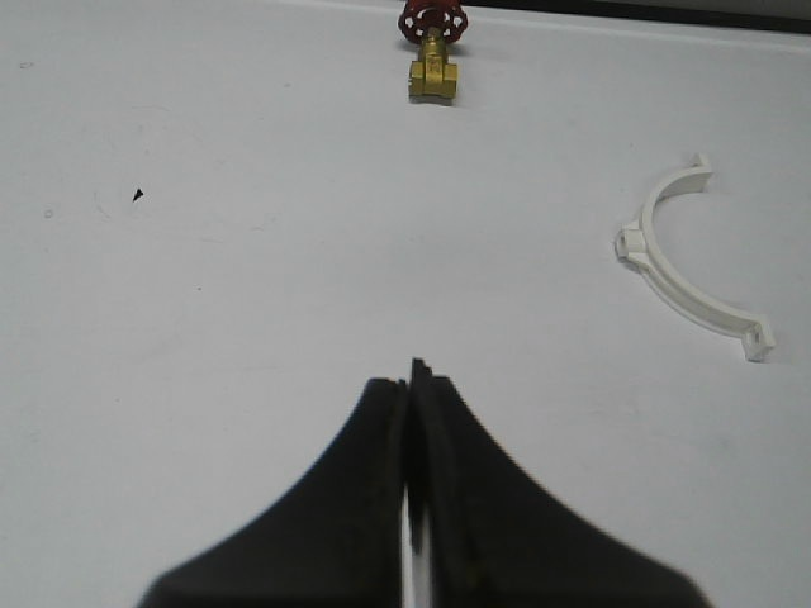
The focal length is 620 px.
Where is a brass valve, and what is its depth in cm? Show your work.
Position in the image: (432, 76)
Endpoints: (412, 63), (454, 63)
Size in pixels = 454 − 412 = 42 px
Physical size ≈ 3.1 cm
Distance from the camera = focal length × physical size / size in pixels = 620 × 3.1 / 42 = 45.8 cm
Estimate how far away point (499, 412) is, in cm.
33.4
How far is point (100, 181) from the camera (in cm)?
39.2
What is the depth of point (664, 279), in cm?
37.9
